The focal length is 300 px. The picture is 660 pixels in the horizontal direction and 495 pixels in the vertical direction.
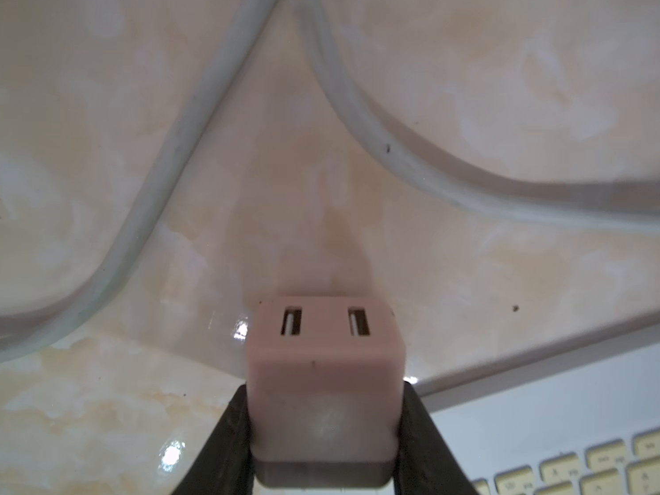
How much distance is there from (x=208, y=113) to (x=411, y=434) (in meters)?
0.093

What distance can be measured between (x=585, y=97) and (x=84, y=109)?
0.135m

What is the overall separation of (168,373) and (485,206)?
0.113 metres

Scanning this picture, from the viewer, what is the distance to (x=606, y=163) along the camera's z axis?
86mm

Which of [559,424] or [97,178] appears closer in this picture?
[97,178]

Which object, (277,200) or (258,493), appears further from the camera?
(258,493)

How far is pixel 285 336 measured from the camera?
73mm

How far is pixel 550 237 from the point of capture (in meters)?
0.092

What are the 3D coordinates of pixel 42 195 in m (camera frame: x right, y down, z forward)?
(-0.083, -0.014, 0.081)

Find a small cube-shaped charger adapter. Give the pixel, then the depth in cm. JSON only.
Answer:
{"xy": [325, 347], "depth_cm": 7.0}

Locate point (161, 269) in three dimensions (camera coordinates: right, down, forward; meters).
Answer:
(-0.052, 0.006, 0.090)

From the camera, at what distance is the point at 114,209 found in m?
0.084

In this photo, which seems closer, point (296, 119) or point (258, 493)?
point (296, 119)

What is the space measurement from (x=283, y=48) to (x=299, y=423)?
0.088 m

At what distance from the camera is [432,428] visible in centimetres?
7.7

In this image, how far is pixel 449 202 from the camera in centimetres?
8.7

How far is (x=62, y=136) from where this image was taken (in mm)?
77

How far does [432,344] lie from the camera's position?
0.100m
